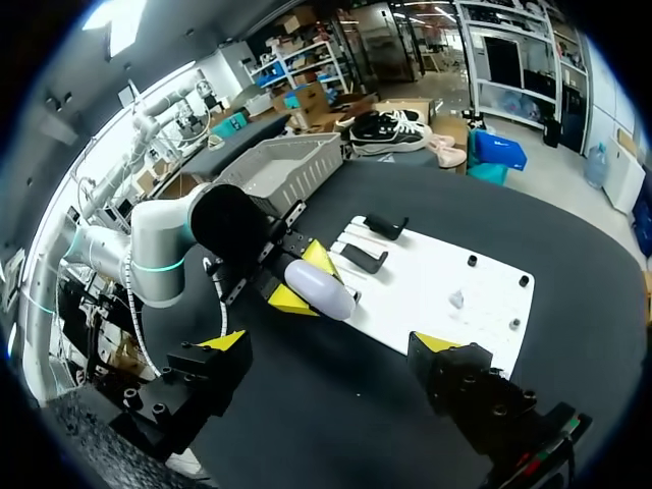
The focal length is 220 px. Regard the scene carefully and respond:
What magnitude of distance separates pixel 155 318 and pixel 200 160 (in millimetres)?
1541

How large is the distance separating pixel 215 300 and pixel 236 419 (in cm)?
22.9

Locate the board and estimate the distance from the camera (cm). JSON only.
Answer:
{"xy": [439, 276], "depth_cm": 24.4}

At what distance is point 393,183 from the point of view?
389mm

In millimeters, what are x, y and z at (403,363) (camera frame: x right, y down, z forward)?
(81, 119, 207)

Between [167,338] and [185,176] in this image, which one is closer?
[167,338]

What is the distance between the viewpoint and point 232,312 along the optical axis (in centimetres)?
33.6

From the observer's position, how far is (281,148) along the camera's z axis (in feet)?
1.980

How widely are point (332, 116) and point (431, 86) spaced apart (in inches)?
107.80

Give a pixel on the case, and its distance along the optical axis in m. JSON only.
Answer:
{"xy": [317, 288], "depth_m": 0.135}

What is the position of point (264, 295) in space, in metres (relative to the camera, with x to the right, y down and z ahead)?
(-0.055, 0.033, 0.170)

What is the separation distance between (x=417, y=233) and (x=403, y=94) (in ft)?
13.541

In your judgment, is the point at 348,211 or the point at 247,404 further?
the point at 348,211

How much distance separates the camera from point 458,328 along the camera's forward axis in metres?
0.199

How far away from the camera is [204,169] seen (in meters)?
1.109

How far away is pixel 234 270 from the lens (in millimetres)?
213

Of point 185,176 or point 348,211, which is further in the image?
point 185,176

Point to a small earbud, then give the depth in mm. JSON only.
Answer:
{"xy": [457, 301], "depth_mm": 189}

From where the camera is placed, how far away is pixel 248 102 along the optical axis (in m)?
2.563

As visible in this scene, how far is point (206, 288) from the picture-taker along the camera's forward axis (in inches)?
15.68
